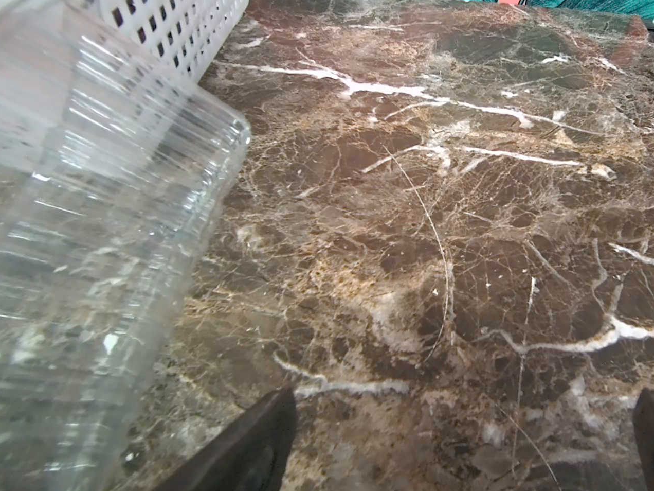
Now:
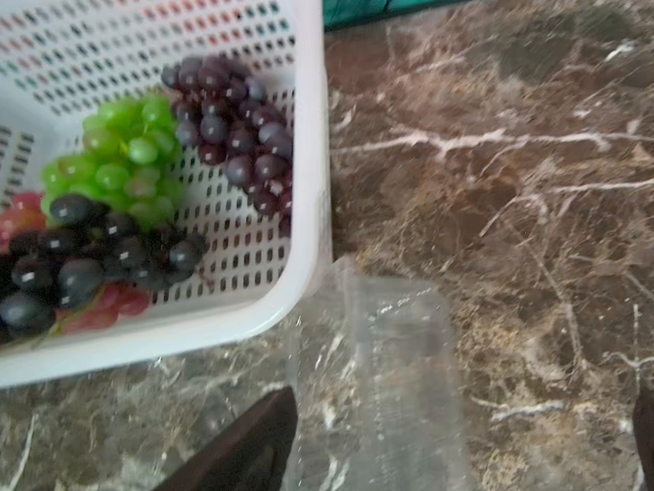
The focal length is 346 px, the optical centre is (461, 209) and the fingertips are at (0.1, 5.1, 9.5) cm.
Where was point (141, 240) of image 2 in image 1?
out of view
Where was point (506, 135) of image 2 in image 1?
[424, 93]
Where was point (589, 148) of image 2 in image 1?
[510, 122]
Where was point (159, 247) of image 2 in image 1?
out of view
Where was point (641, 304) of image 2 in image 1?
[541, 279]
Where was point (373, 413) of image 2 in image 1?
[103, 355]
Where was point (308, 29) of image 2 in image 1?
out of view
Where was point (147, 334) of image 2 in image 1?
out of view
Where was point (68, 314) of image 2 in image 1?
out of view
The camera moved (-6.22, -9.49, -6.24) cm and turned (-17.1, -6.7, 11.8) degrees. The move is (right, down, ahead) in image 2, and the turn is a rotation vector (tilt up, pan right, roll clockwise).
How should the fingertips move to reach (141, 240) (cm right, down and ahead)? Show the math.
In image 1: out of view, so can't triangulate
Depth by eye ≈ 22.5 cm
Right of the camera ≈ -20.8 cm
Down from the camera ≈ 1.8 cm
From the fingertips = (right, down, depth) - fingertips = (-20.8, 1.8, 22.5) - (0.1, 5.1, 9.5) = (-20.9, -3.3, 13.0) cm
Would closing now pinch that exact spot? no
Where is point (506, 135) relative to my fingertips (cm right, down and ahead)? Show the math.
In image 1: (424, 93)
Lens distortion: small
Without the rotation = (424, 93) rotated by (17.1, 6.7, -11.8) degrees = (424, -28)
Shift in y = -28 - 135 = -163 px
Pixels from centre = -28 - 209 = -237 px
Depth = (focal length × move down - pixels from centre × move ahead) / shift = (346 × (-9.49) - (-237) × (-6.24)) / (-163) = (-3283.54 - 1478.88) / (-163) = -4762.42 / (-163) = 29.2 cm
Right of the camera ≈ 3.8 cm
Down from the camera ≈ -5.8 cm
From the fingertips = (right, down, depth) - fingertips = (3.8, -5.8, 29.2) - (0.1, 5.1, 9.5) = (3.7, -10.9, 19.7) cm
Would closing now pinch that exact spot? no
